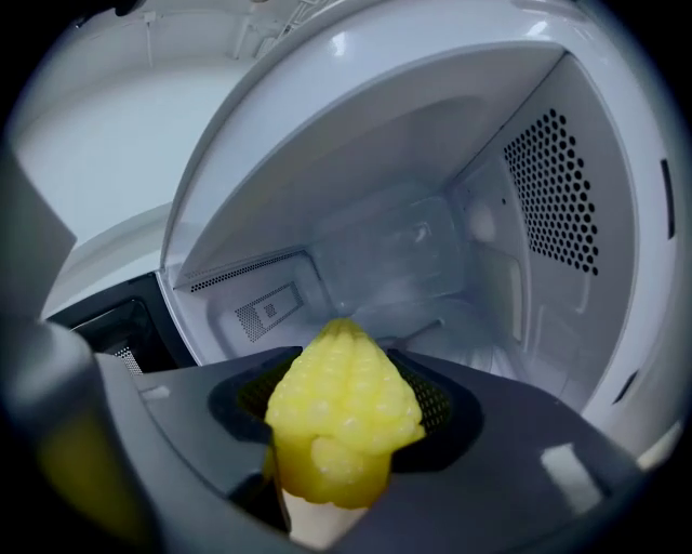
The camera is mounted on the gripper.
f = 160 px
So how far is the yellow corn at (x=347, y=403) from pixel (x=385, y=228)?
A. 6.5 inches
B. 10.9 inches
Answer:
B
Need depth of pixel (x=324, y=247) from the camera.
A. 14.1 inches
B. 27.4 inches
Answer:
A
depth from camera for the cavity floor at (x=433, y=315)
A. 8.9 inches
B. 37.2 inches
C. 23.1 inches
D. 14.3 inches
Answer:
A
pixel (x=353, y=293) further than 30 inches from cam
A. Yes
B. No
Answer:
B
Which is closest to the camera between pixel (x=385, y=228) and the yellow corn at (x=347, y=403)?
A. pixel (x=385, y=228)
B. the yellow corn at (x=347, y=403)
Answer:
B
